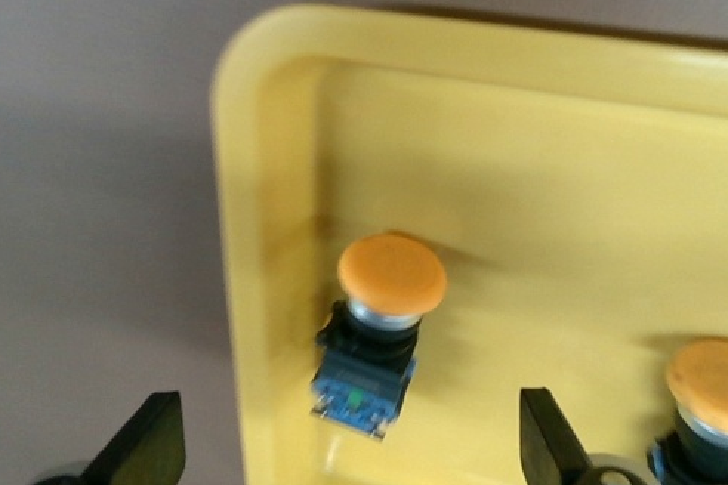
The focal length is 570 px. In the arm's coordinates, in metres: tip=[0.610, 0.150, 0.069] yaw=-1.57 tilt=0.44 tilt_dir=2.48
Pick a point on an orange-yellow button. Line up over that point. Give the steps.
Orange-yellow button: at (388, 271)
Going straight down, the gripper lands at: (393, 305)
Offset right in the image ≈ -0.006 m
Offset up in the image ≈ 0.007 m
Image right, in the arm's axes = (cos(yaw), sin(yaw)) = (cos(-1.57), sin(-1.57)) = (0.001, -1.000)
Image up, in the arm's axes = (-sin(yaw), cos(yaw)) = (1.000, 0.001)
Move = offset right * image right + offset up * image up = -0.006 * (0.001, -1.000) + 0.007 * (1.000, 0.001) = (0.007, 0.006) m
New position = tip + move = (0.610, 0.150) + (0.007, 0.006) = (0.617, 0.156) m
Length of the move = sqrt(0.007^2 + 0.006^2) = 0.009 m
Lined up already (within 0.02 m)? 0.009 < 0.02, so yes
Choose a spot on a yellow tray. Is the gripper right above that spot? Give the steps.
Yellow tray: at (620, 200)
Going straight down, the gripper lands at: (393, 305)
Offset right in the image ≈ 0.072 m
Offset up in the image ≈ 0.037 m
Image right, in the arm's axes = (cos(yaw), sin(yaw)) = (cos(-1.57), sin(-1.57)) = (0.001, -1.000)
Image up, in the arm's axes = (-sin(yaw), cos(yaw)) = (1.000, 0.001)
Move = offset right * image right + offset up * image up = 0.072 * (0.001, -1.000) + 0.037 * (1.000, 0.001) = (0.037, -0.072) m
New position = tip + move = (0.610, 0.150) + (0.037, -0.072) = (0.647, 0.078) m
Length of the move = sqrt(0.037^2 + (-0.072)^2) = 0.081 m
Lined up (within 0.02 m)? 0.081 >= 0.02, so no
